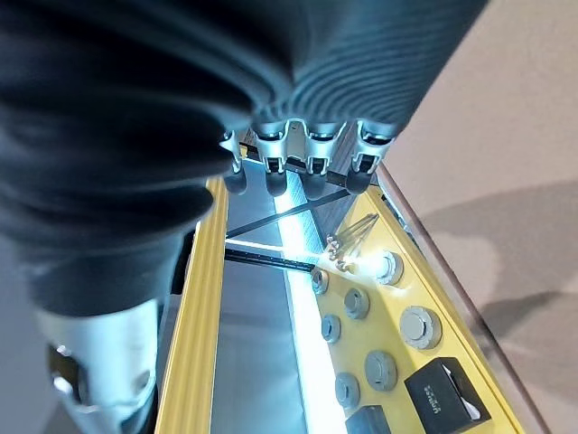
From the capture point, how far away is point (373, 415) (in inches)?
25.51

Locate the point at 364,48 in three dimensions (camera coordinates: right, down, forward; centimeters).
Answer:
(2.1, -4.3, 6.8)

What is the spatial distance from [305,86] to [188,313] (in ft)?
1.075

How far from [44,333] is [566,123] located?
259 millimetres

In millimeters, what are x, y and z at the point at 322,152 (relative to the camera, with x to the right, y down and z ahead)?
(27, -43, 157)

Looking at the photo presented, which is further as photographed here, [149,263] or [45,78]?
[149,263]

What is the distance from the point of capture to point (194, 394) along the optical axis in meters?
0.294

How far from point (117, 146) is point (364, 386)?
2.705ft

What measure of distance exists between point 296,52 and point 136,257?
5.9cm

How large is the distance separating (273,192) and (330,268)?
0.851 metres

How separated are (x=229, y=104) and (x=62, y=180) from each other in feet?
0.120

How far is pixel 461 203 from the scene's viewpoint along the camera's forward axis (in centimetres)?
22.1

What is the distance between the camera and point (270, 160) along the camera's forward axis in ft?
0.499

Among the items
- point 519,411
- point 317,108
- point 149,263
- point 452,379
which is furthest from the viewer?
point 452,379

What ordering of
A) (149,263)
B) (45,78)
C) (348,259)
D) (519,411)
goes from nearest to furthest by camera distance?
1. (45,78)
2. (149,263)
3. (519,411)
4. (348,259)

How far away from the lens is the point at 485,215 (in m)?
0.202

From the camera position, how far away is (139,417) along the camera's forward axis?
81mm

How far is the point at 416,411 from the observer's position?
52.8 centimetres

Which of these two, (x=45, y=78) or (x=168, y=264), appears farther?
(x=168, y=264)

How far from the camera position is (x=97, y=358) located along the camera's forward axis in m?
0.066

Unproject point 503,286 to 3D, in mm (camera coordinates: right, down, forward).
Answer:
(147, 36, 183)

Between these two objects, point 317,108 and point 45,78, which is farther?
point 317,108

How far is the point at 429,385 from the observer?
1.701ft
